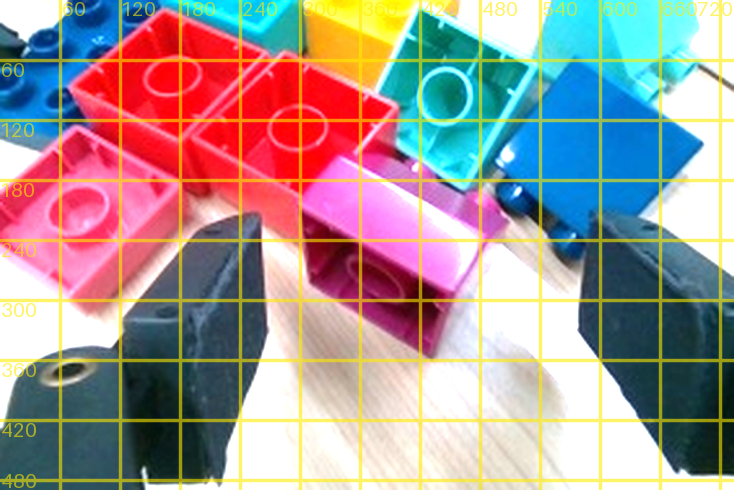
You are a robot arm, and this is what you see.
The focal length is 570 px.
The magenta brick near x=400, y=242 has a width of 32 millimetres.
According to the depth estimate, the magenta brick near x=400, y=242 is 95 millimetres from the camera.
